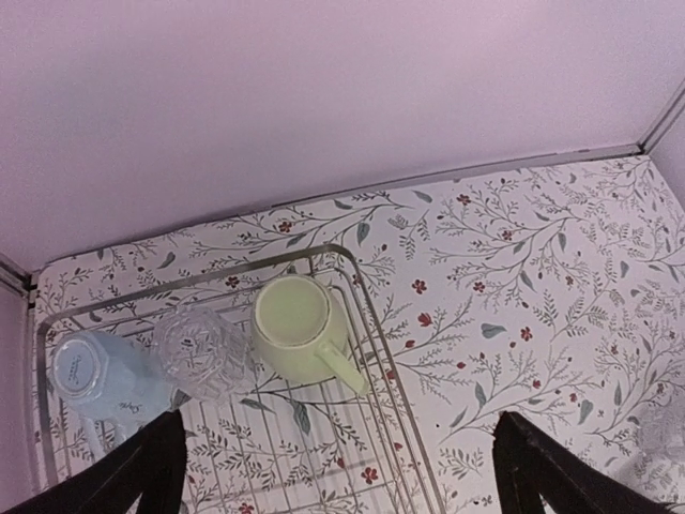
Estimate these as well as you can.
I'd like to know the distance between the spot at <271, 27> and the rack @ <321, 450>. Give it in metres. Around 0.385 metres.
What's the range from the camera to the rack @ <321, 450> in metres? I'd estimate 0.323 metres.
Compute the depth of the spot at <73, 354> in camera coordinates. Give it in metres. It's roughly 0.223 metres from the lens.
Quick one: depth of the spot at <457, 354> in metres? 0.371 metres.
how far apart the spot at <94, 217> and the spot at <457, 354>
Give it in metres. ~0.453 metres
What's the depth of the spot at <468, 323> in this frame in metres? Around 0.388 metres.
Depth reading at the spot at <283, 213> in metres? I'd say 0.448 metres.
Which is further into the scene, the spot at <271, 27> or the spot at <94, 217>? The spot at <94, 217> is the farther one.
